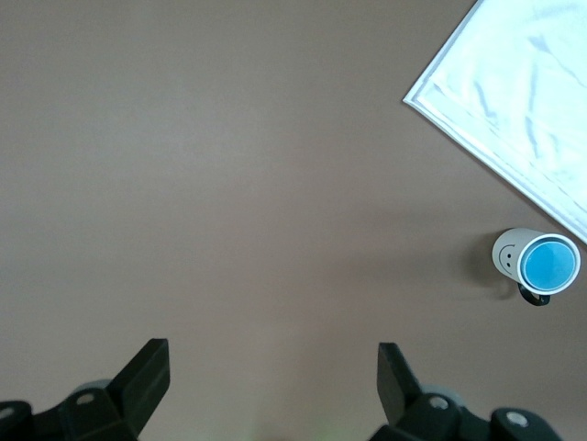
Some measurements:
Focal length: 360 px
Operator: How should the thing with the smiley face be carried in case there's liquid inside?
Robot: Keep it upright and level.
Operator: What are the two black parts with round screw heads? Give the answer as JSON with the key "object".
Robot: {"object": "gripper fingers"}
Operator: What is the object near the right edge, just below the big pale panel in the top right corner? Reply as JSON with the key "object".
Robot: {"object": "mug"}
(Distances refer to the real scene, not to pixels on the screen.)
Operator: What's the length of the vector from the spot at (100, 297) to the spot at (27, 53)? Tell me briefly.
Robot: Just about 0.416 m.
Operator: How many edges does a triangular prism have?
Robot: A triangular prism has nine edges.
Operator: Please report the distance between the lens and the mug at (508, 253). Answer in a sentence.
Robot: Its depth is about 0.566 m.
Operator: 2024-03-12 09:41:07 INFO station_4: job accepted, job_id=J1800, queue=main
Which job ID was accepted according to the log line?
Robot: J1800
